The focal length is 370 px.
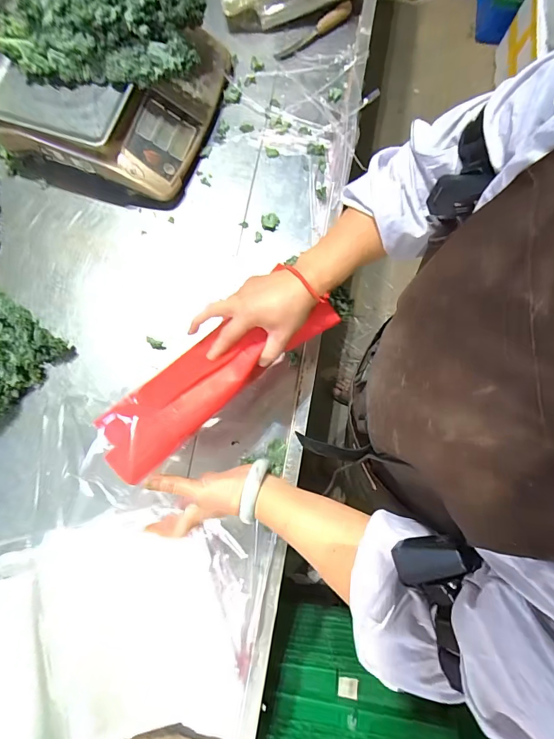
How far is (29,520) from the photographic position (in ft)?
1.94

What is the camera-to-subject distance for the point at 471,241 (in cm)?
26.1

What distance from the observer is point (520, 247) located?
0.22m

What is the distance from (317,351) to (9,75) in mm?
678

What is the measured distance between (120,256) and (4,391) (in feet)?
0.95

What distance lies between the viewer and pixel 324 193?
2.179 ft

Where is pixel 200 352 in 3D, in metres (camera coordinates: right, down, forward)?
(-0.099, -0.023, 0.477)

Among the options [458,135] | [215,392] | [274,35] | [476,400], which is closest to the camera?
[476,400]

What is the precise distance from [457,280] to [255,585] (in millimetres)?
522

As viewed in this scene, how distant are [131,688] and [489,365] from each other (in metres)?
0.66

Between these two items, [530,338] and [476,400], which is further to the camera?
[476,400]

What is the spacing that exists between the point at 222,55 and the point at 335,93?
224 millimetres

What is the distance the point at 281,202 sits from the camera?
26.46 inches

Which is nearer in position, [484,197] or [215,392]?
[484,197]

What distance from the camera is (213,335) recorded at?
0.47m

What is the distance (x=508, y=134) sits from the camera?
0.922 ft

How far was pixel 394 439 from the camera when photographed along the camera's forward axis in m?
0.31

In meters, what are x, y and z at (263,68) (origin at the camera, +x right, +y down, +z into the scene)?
(-0.027, -0.593, 0.703)

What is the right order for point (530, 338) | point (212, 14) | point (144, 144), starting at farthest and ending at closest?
point (212, 14), point (144, 144), point (530, 338)

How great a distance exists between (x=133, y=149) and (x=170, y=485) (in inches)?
21.94

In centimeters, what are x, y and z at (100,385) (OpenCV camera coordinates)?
(-29.6, 2.5, 61.8)

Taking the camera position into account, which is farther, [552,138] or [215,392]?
[215,392]

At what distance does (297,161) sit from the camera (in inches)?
27.08
